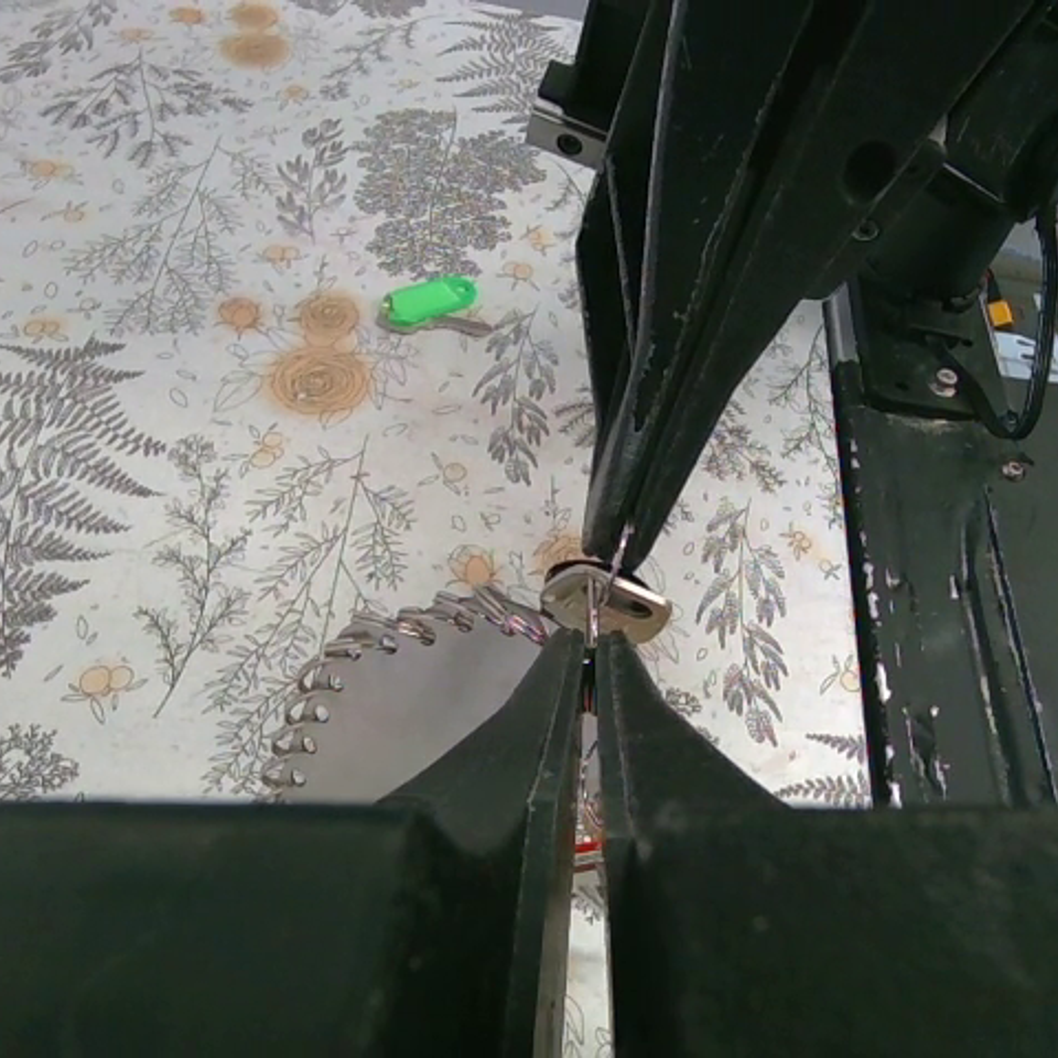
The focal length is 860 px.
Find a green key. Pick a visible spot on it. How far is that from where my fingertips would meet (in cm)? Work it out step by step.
Where the fingertips would meet: pixel (585, 647), depth ≈ 14.9 cm
Green key: pixel (413, 307), depth ≈ 39.7 cm
Ahead = object depth - fingertip depth = 39.7 - 14.9 = 24.8 cm
Right of the fingertips ≈ -8.6 cm
Down from the fingertips ≈ -12.7 cm
Total distance = √(ahead² + right² + down²) = √(24.8² + (-8.6)² + (-12.7)²) = 29.2 cm
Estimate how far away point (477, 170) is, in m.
0.473
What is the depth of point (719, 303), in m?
0.142
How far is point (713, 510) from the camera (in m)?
0.361
